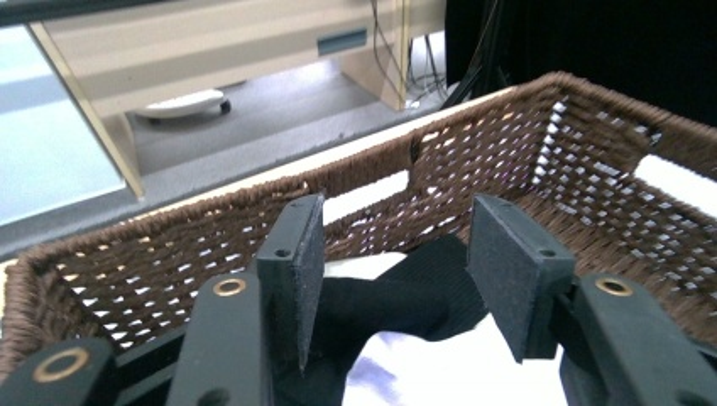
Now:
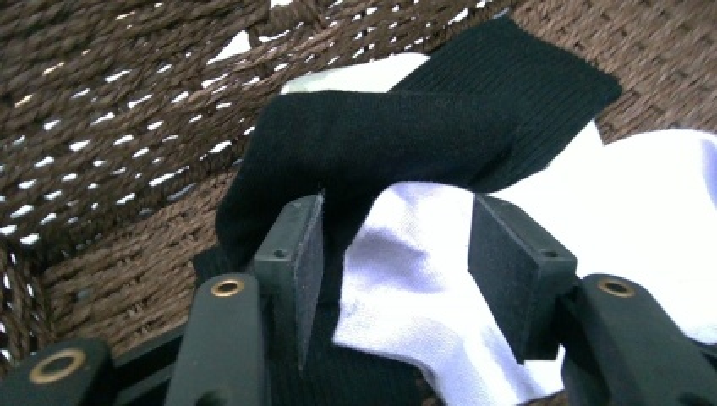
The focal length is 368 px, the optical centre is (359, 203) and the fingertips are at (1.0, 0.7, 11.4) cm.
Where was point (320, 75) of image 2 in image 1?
[339, 262]
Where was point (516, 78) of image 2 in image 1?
[454, 274]
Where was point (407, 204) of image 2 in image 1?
[386, 345]
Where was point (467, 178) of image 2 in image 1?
[422, 332]
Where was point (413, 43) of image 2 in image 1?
[398, 244]
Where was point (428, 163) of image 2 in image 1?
[399, 320]
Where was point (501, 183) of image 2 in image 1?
[444, 335]
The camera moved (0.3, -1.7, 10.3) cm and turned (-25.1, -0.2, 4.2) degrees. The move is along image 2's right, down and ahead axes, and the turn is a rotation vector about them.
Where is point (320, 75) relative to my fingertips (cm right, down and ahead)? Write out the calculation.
Same point in image 1: (339, 262)
Lens distortion: small, but the point shifts too little to triangulate reliably
Estimated depth: about 16.8 cm
Right of the camera = (x - centre x) * depth / focal length = (320 - 359) * 16.8 / 368 = -1.8 cm
Down from the camera = (y - centre y) * depth / focal length = (75 - 203) * 16.8 / 368 = -5.8 cm
From the fingertips = (right, down, depth) - fingertips = (-1.8, -5.8, 16.8) - (1.0, 0.7, 11.4) = (-2.8, -6.5, 5.4) cm
Would closing now pinch that exact spot? no
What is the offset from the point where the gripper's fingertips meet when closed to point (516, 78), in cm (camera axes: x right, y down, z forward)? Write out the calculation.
Same point in image 1: (454, 274)
Lens distortion: small
Without the rotation = (454, 274) rotated by (25.1, 0.2, -4.2) degrees = (456, 103)
Disparity in x = 456 - 516 = -60 px
Pixels from centre = 456 - 359 = 97 px
Depth = (focal length * move right - pixels from centre * move ahead) / disparity = (368 * 0.3 - 97 * 10.3) / (-60) = (110.4 - 999.1) / (-60) = -888.7 / (-60) = 14.8 cm
Right of the camera = (x - centre x) * depth / focal length = (516 - 359) * 14.8 / 368 = 6.3 cm
Down from the camera = (y - centre y) * depth / focal length = (78 - 203) * 14.8 / 368 = -5.0 cm
From the fingertips = (right, down, depth) - fingertips = (6.3, -5.0, 14.8) - (1.0, 0.7, 11.4) = (5.3, -5.7, 3.4) cm
Would closing now pinch that exact spot? no
